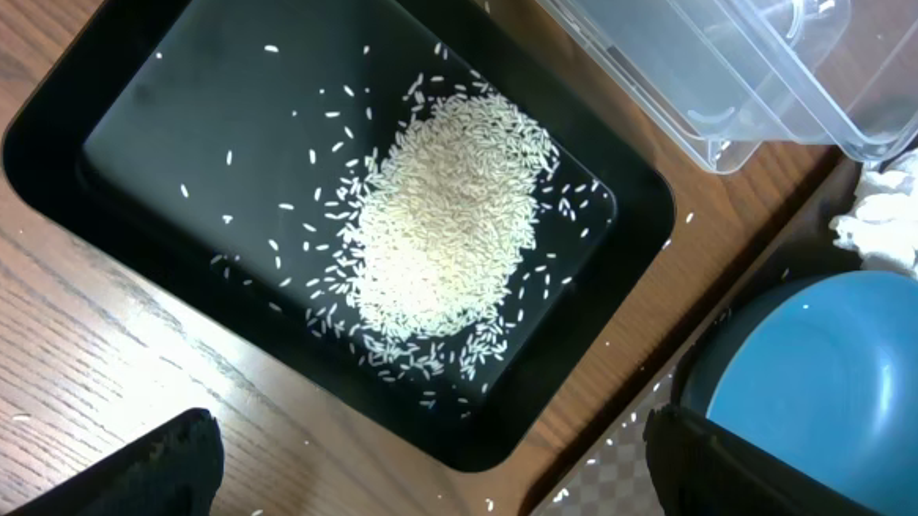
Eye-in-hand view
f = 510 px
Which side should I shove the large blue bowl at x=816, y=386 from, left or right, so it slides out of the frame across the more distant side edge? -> Right.
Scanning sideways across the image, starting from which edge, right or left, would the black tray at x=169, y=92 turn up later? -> Right.
